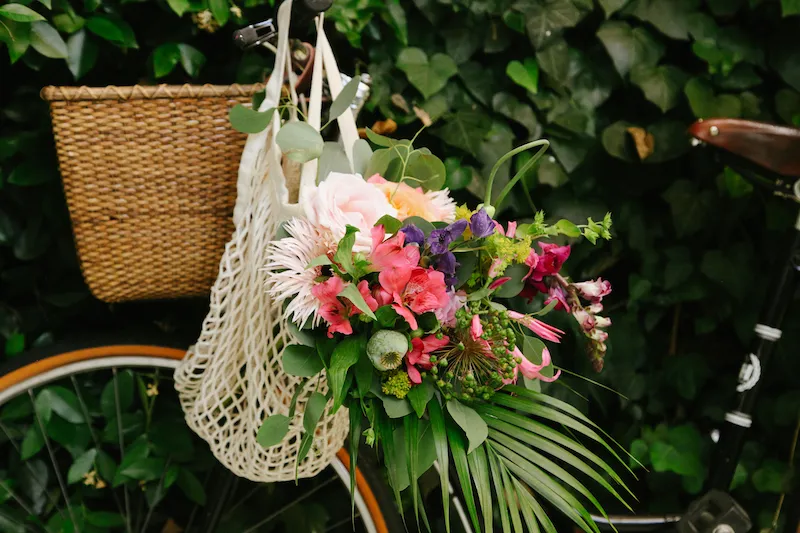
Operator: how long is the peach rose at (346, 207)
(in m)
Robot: Around 0.087 metres long.
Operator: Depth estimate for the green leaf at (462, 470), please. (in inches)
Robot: 32.1 inches or so.
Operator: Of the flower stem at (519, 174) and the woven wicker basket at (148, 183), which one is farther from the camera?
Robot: My answer is the woven wicker basket.
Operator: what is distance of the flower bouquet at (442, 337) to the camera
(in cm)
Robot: 83.8 centimetres, roughly.
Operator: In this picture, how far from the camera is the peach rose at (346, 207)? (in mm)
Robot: The camera is 850 millimetres from the peach rose at (346, 207).
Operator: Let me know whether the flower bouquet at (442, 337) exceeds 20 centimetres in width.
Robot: Yes.
